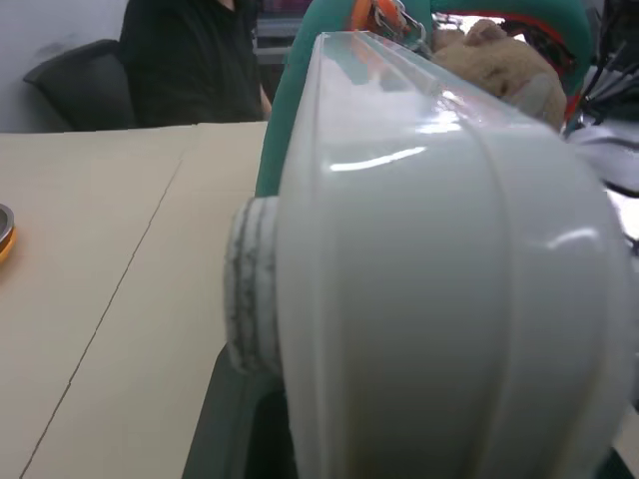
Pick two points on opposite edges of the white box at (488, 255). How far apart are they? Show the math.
Actual span ≈ 4.2 cm
Edge pixels: (278, 255), (629, 255)
Span in pixels = 629 - 278 = 351 px
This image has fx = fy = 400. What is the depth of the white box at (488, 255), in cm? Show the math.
Distance from the camera = focal length × actual span / span in pixels = 400 × 4.2 / 351 = 4.8 cm
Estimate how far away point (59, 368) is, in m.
0.322
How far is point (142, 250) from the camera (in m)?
0.436
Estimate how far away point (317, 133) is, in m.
0.058
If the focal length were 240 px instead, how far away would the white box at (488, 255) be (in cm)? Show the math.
Distance from the camera = focal length × actual span / span in pixels = 240 × 4.2 / 351 = 2.9 cm
